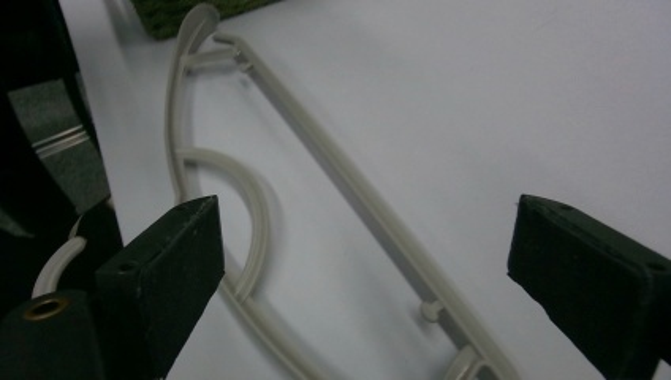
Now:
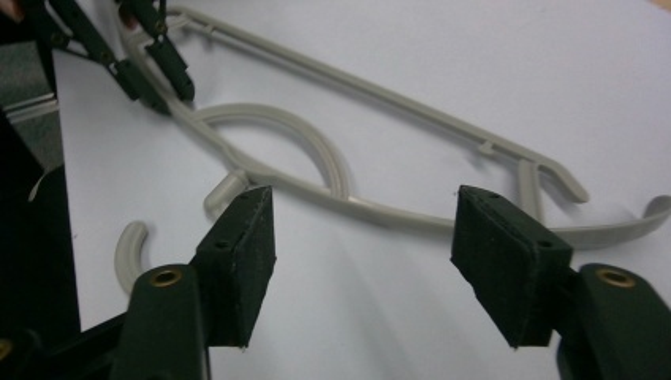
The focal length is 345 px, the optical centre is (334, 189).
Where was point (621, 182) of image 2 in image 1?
[649, 178]
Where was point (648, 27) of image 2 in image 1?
[649, 23]
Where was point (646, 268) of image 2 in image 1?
out of view
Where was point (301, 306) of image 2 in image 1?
[356, 330]
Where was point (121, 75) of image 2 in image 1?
moved
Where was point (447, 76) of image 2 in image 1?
[462, 91]
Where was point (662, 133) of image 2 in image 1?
out of view
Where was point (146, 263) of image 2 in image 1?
hidden
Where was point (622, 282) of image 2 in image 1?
on the gripper
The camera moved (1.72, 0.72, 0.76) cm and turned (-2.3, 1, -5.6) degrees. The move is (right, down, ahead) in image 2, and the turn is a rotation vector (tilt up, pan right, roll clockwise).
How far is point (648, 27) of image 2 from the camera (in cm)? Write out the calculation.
Same point in image 1: (649, 23)
Lens distortion: small
Without the rotation = (649, 23) rotated by (2.3, -1, 5.6) degrees = (659, 40)
Disparity in y = 40 − 27 = 13 px
Pixels from centre = 40 − 189 = -149 px
Depth = (focal length × move down − pixels from centre × move ahead) ÷ disparity = (345 × 0.72 − (-149) × 0.76) ÷ 13 = (248.4 − (-113.24)) ÷ 13 = 361.64 ÷ 13 = 27.8 cm
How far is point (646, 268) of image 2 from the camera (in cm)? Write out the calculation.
Same point in image 1: out of view, so can't triangulate
Depth by eye ≈ 17.4 cm
